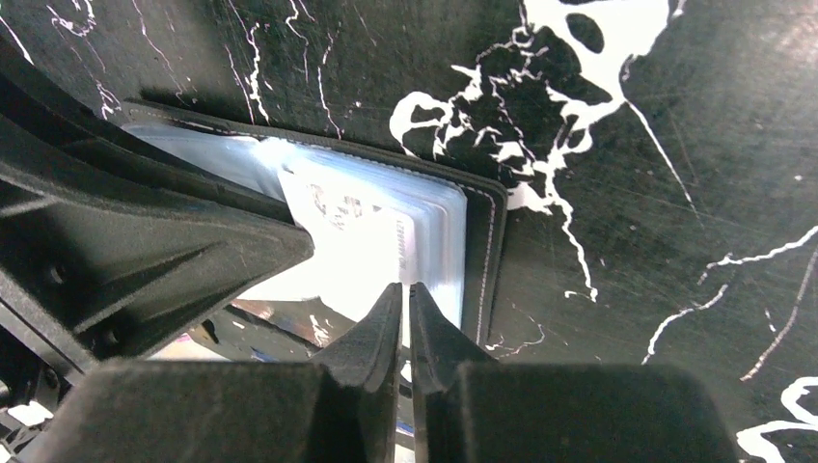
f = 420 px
Q: Is the robot's tool lined up with the sleeves at (367, 232), allowing 5 centimeters of error?
A: yes
Q: How far is it, along the gripper's heading, from the fingertips to the sleeves at (367, 232)? Measure in cm. Reply in plain English.
A: About 1.2 centimeters, forward only.
